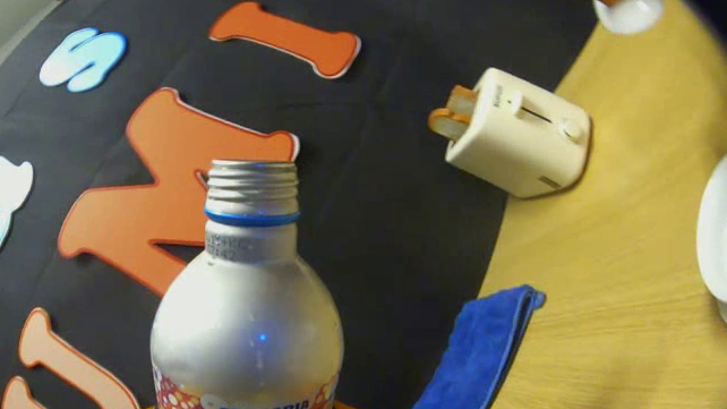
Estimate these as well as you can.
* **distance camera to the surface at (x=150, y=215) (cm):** 45
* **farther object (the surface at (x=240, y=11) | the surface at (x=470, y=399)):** surface at (x=240, y=11)
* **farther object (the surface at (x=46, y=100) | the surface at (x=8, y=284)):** surface at (x=46, y=100)
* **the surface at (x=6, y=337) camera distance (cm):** 34
